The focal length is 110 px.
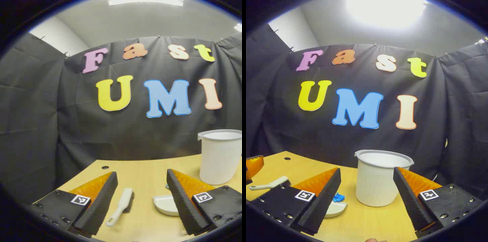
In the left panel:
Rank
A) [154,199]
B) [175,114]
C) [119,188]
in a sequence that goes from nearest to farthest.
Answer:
[154,199] → [119,188] → [175,114]

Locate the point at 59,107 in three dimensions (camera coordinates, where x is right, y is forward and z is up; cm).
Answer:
(-72.8, 111.0, 17.6)

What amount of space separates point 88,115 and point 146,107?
1.833 feet

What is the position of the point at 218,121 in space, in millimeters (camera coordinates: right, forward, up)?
(932, 716, 8)

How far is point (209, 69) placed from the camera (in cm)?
71.8

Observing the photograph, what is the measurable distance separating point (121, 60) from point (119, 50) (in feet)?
0.623

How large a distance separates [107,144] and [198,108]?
929mm

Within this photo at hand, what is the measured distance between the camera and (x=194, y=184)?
104 mm

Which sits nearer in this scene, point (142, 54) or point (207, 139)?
point (207, 139)

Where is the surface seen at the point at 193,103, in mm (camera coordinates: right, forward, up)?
(640, 792, 180)

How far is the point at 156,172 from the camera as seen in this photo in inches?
25.82

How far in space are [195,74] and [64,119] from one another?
4.798ft

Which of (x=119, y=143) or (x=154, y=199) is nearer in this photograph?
(x=154, y=199)

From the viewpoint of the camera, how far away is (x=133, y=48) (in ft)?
3.108

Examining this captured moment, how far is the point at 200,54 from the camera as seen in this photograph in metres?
0.732

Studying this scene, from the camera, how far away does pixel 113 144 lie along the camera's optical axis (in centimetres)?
97.5

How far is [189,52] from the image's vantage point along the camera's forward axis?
2.536ft

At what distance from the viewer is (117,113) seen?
97.3cm

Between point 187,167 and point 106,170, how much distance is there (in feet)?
2.125

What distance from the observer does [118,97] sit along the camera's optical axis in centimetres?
96.6

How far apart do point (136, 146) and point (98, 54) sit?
1270mm

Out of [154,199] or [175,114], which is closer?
[154,199]

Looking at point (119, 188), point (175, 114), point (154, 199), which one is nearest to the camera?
point (154, 199)
